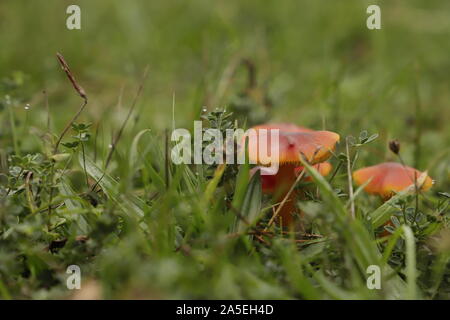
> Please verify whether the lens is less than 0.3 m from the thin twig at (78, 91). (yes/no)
no
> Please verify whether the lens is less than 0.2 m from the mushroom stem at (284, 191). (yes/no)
no
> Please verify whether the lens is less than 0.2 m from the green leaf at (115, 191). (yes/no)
no
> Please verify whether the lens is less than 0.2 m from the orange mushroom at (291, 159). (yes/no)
no
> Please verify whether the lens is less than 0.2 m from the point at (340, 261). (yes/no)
no
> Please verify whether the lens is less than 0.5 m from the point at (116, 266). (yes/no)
yes
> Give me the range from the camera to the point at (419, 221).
0.355 m
